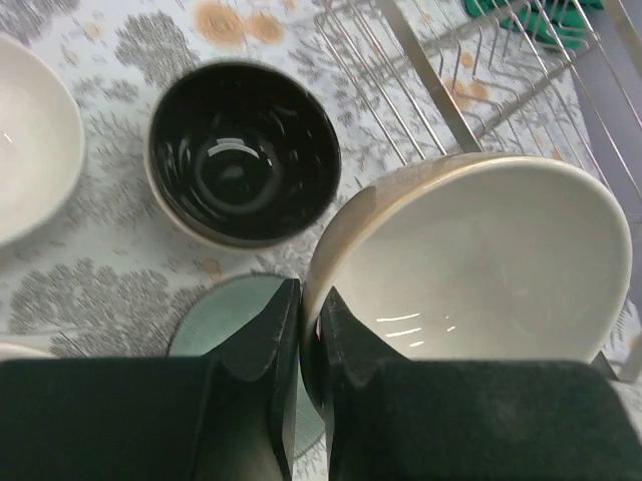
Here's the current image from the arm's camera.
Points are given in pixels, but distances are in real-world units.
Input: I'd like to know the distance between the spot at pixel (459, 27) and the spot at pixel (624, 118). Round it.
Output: 0.28 m.
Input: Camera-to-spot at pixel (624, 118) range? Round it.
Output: 0.53 m.
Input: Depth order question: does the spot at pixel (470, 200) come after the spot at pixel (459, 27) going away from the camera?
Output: No.
